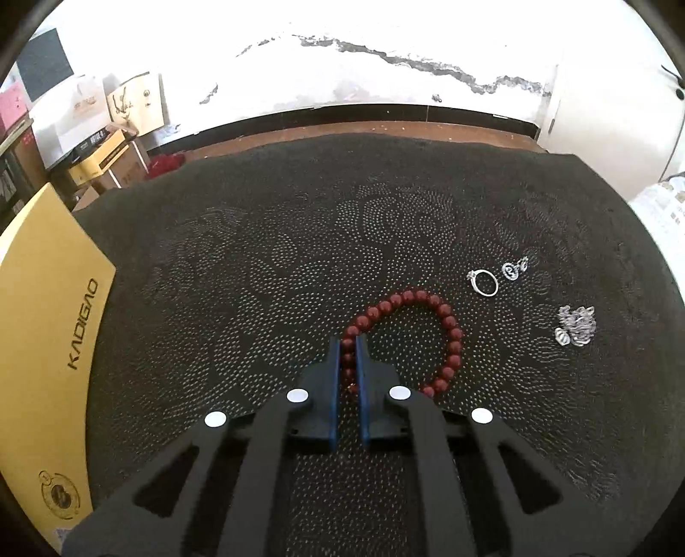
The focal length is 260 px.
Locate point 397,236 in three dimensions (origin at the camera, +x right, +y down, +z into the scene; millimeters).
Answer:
(36, -28, 175)

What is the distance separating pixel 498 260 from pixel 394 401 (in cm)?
13.5

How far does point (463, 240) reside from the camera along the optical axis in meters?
0.171

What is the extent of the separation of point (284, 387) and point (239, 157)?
24.6cm

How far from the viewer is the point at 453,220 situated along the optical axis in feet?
0.596

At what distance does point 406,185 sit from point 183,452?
0.221 meters

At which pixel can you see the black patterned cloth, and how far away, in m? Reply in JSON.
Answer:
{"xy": [265, 265], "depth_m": 0.165}

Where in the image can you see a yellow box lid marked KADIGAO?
(43, 325)

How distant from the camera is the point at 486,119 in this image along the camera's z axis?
1189 millimetres

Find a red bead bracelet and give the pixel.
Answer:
[432,316]

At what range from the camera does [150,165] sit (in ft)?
3.433

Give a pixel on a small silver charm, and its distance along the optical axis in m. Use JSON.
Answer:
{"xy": [514, 268], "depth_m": 0.154}

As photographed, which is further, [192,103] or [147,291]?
[192,103]

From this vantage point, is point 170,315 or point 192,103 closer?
point 170,315

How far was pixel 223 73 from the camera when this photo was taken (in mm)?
915

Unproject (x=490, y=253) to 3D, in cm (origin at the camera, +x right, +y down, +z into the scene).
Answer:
(10.3, -1.7, 16.4)

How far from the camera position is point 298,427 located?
69 millimetres

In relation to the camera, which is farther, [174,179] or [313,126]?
[313,126]

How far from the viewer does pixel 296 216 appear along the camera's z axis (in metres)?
0.190

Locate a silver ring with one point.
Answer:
[484, 281]

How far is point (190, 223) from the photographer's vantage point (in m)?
0.196

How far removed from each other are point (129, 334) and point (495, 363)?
0.779ft
